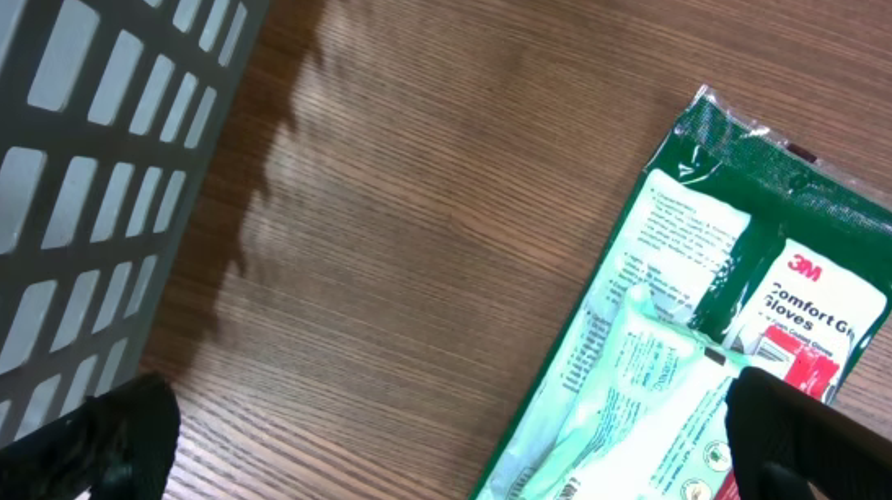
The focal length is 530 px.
To line the gripper up with the green-edged plastic packet at x=762, y=251, it needs to move 14.9 cm to the right.
The z-distance from the camera to the green-edged plastic packet at x=762, y=251 is 25.3 cm.
